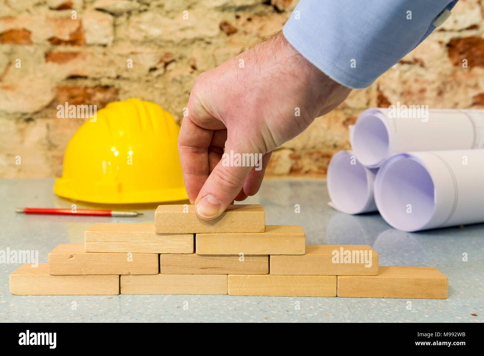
* **the red pen vs the wooden block at <60, 283> bigger:** The red pen
* **proximity winner the wooden block at <60, 283> vs the rolled blueprint at <350, 184>:** The wooden block
* **estimated width of the rolled blueprint at <350, 184>:** 3 inches
* **true length of the top wooden block at <216, 225>:** 3 inches
* **depth of the top wooden block at <216, 225>:** 17 inches
